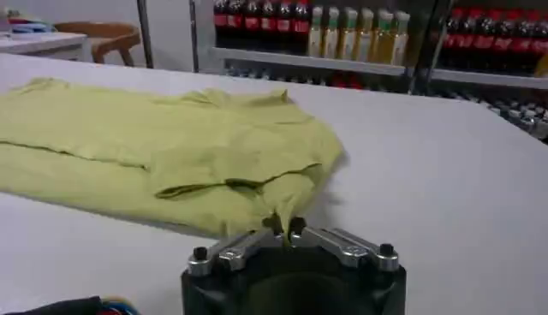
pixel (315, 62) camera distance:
125 cm
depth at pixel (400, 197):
28 cm
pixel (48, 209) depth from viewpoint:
23 cm
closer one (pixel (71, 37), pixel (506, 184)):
Pixel (506, 184)
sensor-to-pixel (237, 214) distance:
24 cm
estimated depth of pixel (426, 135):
41 cm
